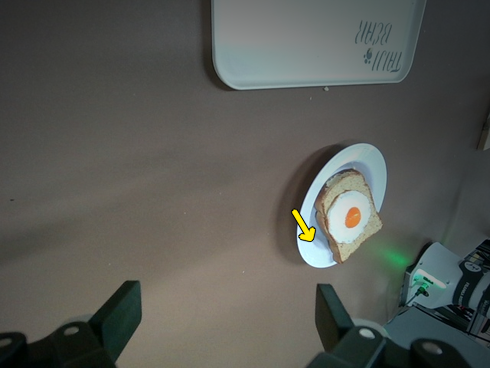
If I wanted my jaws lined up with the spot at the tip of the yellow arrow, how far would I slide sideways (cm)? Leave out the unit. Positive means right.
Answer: +11
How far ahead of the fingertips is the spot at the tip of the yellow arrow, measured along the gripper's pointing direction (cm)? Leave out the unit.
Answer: 30
